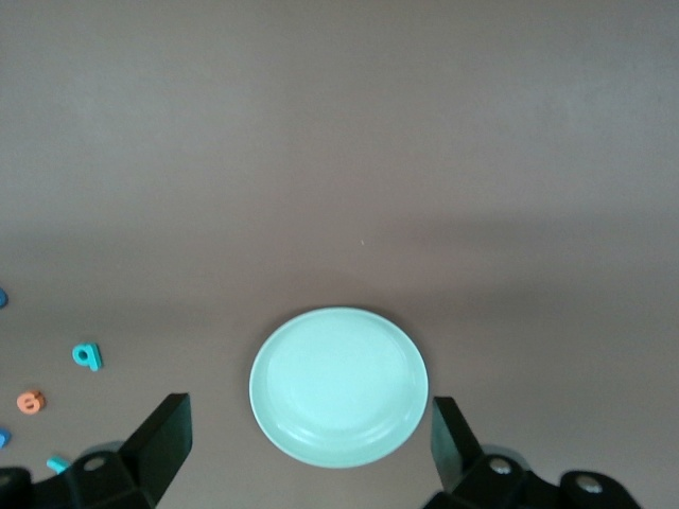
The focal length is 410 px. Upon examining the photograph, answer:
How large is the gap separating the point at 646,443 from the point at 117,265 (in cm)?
66.2

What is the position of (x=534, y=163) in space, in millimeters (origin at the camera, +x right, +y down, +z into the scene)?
(199, -96, 423)

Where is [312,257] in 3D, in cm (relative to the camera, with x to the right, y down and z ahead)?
(-3.2, 0.1, 44.4)

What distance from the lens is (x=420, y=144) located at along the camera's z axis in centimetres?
41.7

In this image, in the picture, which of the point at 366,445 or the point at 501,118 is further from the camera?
the point at 366,445

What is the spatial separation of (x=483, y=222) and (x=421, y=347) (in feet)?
0.513

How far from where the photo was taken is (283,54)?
396 mm

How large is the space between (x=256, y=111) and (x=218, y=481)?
1.465 ft

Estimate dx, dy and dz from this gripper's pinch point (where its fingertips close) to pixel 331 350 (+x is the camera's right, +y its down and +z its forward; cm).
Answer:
(-0.1, 4.7, 30.3)

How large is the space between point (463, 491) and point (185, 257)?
404mm

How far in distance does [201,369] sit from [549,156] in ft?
1.469

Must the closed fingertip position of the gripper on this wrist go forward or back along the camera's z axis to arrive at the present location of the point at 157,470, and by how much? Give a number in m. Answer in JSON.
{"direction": "back", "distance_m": 0.042}

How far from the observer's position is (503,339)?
0.469m

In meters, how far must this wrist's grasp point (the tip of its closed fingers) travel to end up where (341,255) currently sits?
0.287

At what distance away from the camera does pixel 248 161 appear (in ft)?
1.377

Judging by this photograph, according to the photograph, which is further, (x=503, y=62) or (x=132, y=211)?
(x=132, y=211)

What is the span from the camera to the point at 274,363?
467mm

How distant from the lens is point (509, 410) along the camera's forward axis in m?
0.491

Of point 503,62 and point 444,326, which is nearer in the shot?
point 503,62

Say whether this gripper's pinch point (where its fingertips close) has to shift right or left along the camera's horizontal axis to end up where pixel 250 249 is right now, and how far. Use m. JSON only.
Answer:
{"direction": "left", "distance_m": 0.087}

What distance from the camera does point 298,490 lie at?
1.694 feet

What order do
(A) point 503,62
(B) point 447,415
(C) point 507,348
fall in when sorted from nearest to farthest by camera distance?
1. (B) point 447,415
2. (A) point 503,62
3. (C) point 507,348

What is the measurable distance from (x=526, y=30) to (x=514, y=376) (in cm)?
37.2

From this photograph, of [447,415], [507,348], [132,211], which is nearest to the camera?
[447,415]

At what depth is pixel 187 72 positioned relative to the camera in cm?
39.9

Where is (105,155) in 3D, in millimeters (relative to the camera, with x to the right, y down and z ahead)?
(-242, -103, 417)

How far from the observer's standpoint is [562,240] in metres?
0.442
